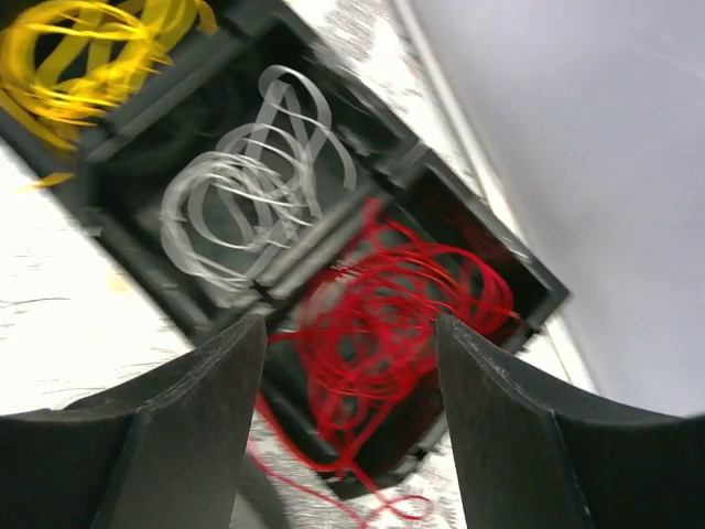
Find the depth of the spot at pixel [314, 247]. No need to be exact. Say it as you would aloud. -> Twenty-three centimetres.
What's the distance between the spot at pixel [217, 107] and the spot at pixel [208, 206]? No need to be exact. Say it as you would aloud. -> Seven centimetres.
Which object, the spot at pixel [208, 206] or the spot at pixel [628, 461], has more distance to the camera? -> The spot at pixel [208, 206].
